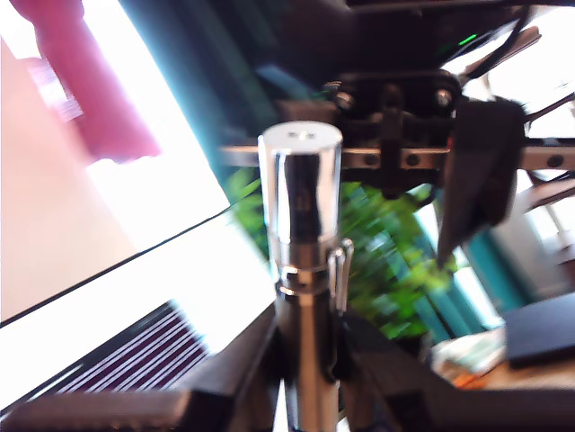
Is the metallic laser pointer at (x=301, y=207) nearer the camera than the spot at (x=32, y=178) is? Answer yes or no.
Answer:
Yes.
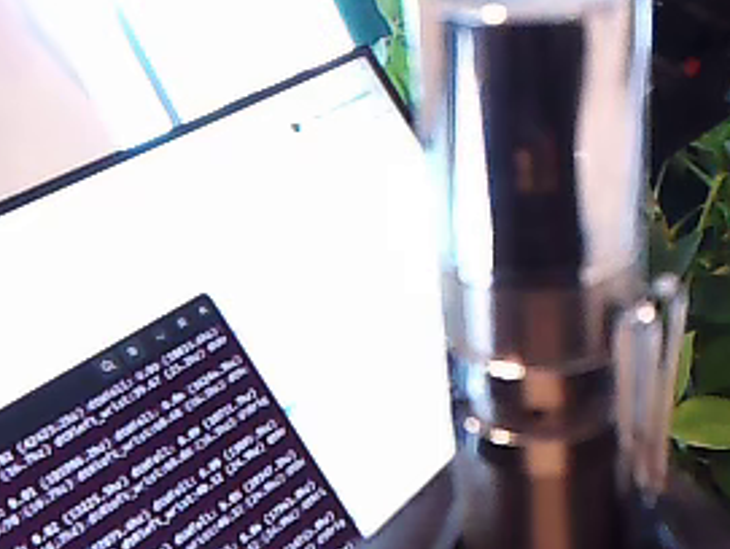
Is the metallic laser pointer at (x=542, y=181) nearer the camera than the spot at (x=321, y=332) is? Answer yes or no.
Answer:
Yes.
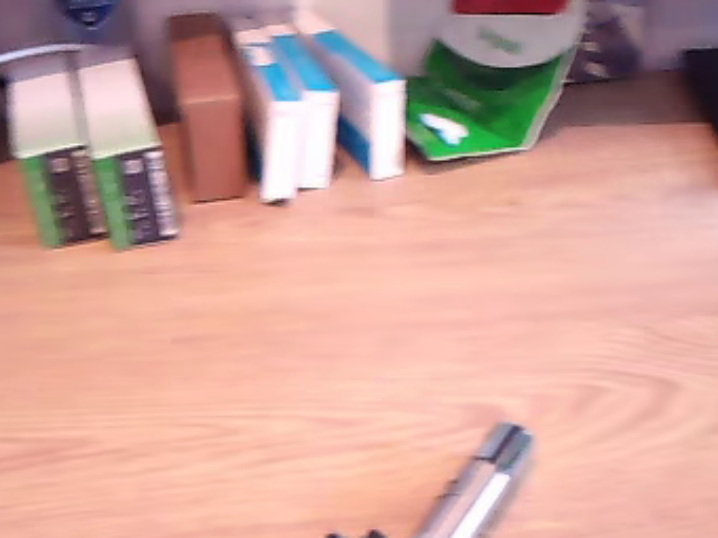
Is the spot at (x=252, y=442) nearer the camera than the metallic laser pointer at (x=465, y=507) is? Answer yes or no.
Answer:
No.
